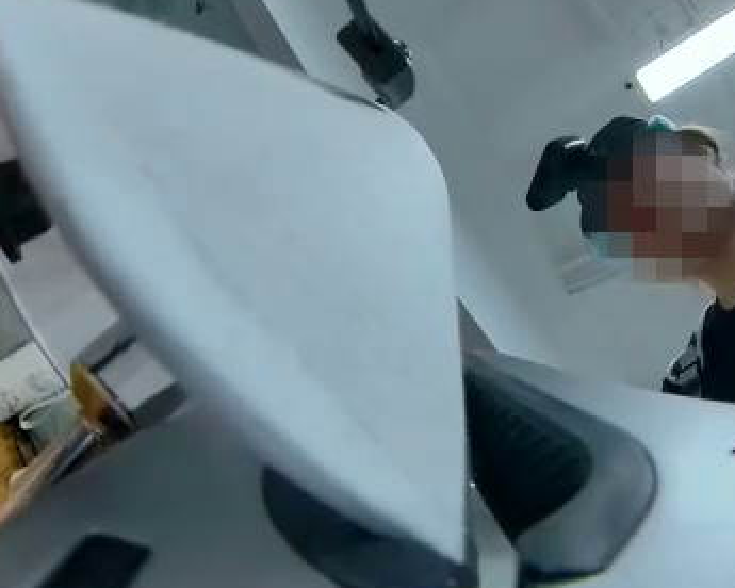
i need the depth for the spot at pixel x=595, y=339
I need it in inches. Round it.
91
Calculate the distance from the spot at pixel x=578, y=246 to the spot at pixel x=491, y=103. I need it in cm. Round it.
133
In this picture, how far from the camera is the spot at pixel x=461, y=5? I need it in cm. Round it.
174
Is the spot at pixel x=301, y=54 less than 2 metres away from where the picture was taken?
Yes
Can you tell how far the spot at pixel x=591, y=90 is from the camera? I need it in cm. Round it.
155
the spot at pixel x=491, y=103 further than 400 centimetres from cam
No
